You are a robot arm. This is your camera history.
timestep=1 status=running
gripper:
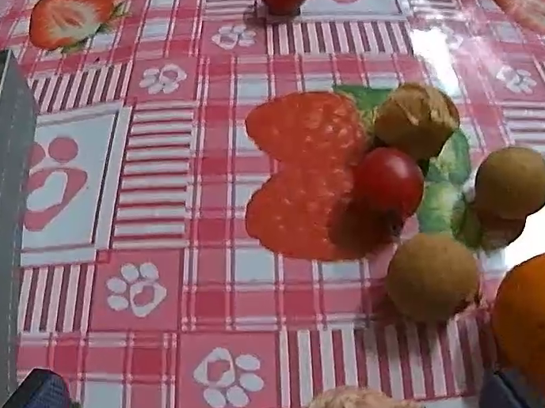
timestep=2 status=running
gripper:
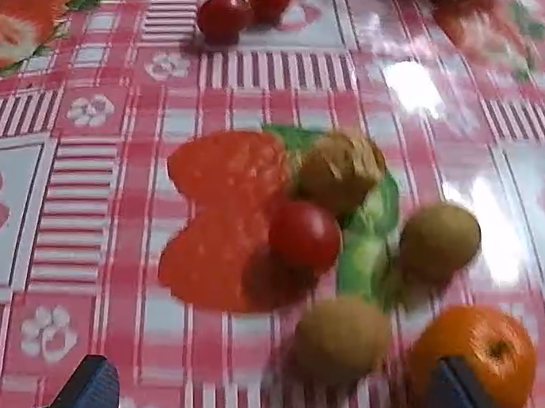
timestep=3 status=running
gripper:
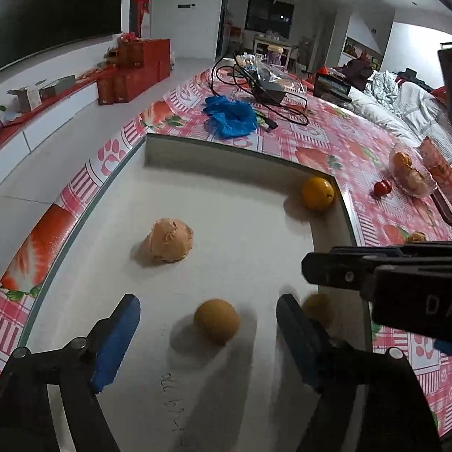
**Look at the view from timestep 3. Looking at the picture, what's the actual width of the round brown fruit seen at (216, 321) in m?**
roughly 0.03 m

